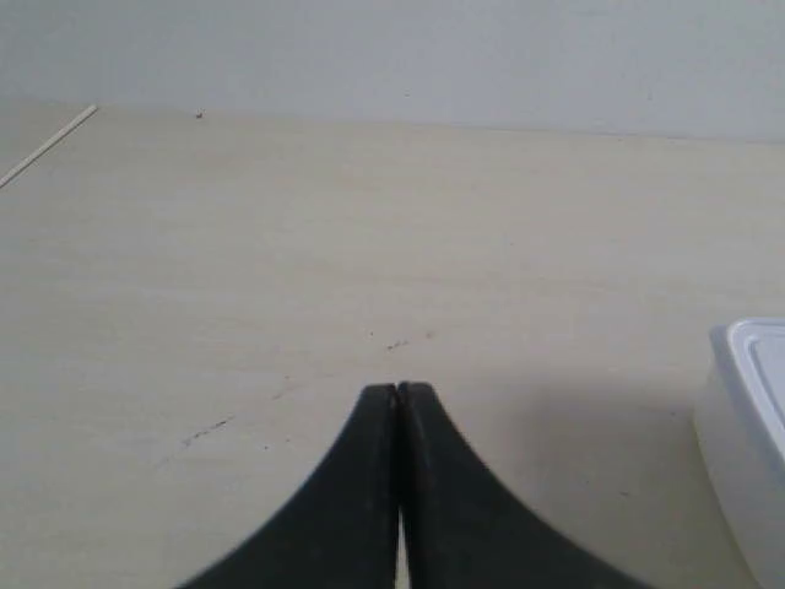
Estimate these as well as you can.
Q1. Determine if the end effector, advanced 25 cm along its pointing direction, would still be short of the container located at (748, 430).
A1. No.

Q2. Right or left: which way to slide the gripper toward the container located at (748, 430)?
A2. The container located at (748, 430)? right.

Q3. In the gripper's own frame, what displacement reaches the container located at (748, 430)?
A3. Shift 15.2 cm to the right, 8.5 cm down and 12.0 cm forward.

